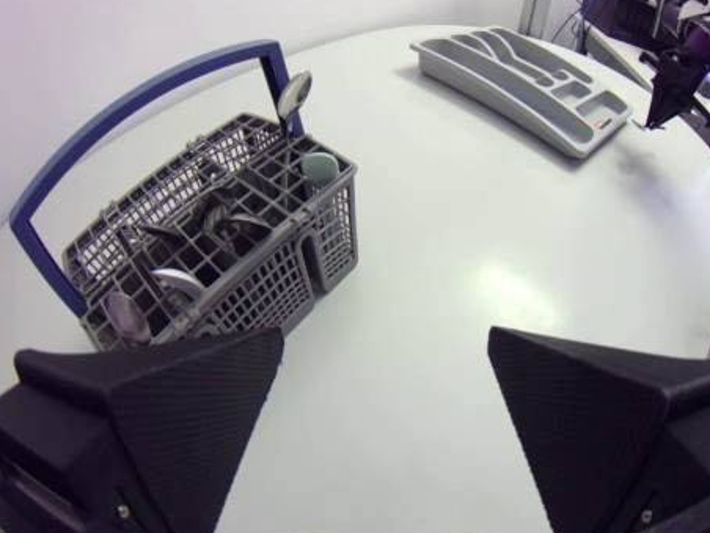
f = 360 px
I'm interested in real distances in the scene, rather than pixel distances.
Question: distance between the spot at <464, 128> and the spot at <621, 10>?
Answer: About 1.056 m.

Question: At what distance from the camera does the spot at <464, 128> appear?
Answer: About 0.470 m.

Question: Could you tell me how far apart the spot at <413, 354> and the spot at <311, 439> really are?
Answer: About 0.111 m.

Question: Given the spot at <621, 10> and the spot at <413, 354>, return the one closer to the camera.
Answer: The spot at <413, 354>.

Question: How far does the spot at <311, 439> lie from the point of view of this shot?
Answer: About 0.257 m.

